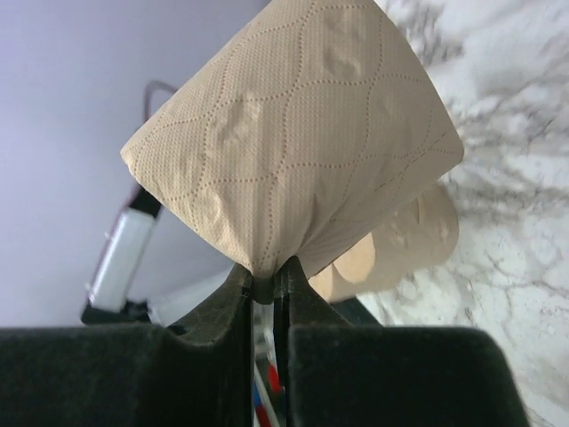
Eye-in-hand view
1. what is distance of pixel column 92, row 234 to the camera
Answer in a sentence.
The distance between the lens and pixel column 92, row 234 is 838 millimetres.
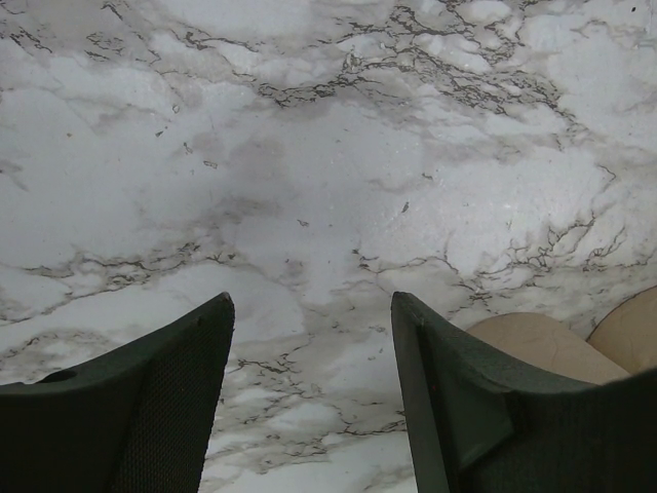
2. what is distance of pixel column 433, row 242 to the camera
Answer in a sentence.
The distance between the lens and pixel column 433, row 242 is 227 millimetres.
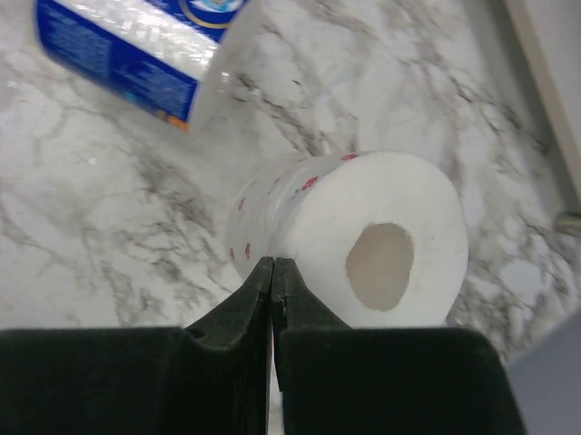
3. what is distance of pixel column 382, row 17 to the camera
Answer in a sentence.
The distance between the lens and pixel column 382, row 17 is 311 millimetres.
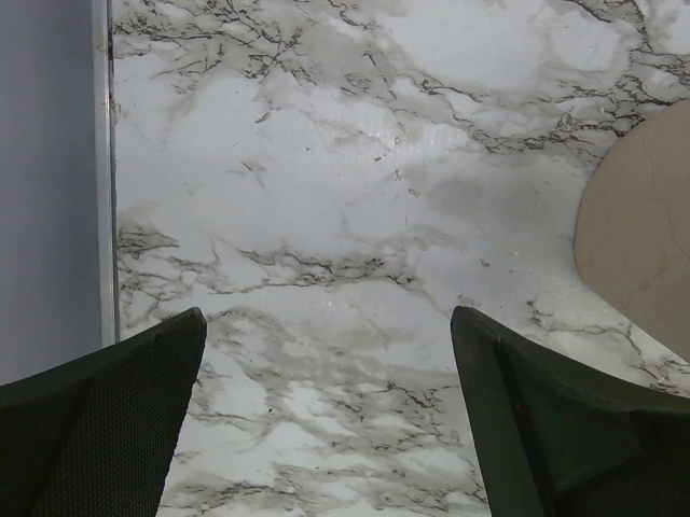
4. what is distance of pixel column 501, row 117 to the camera
Answer in a sentence.
The distance between the lens and pixel column 501, row 117 is 211 millimetres.
